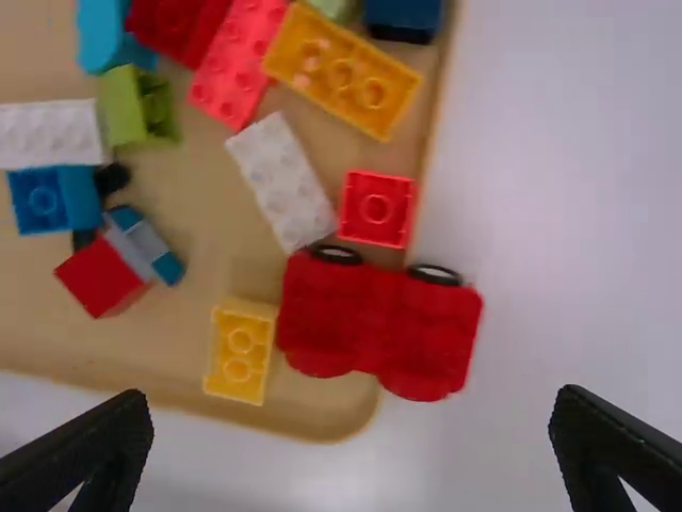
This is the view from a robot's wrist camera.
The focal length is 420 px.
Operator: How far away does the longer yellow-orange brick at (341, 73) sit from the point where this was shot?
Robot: 0.181 m
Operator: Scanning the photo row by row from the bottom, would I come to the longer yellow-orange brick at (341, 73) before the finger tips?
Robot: no
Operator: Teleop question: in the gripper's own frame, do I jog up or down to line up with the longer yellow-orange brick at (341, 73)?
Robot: up
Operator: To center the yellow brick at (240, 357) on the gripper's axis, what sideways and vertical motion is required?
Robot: left by 0.057 m, down by 0.066 m
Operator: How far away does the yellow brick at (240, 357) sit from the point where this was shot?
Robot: 0.212 m
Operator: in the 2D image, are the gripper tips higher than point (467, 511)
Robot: yes
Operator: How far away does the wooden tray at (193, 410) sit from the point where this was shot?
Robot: 0.238 m
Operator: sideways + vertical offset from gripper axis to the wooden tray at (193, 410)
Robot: left by 0.091 m, down by 0.109 m
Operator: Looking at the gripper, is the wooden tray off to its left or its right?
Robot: left
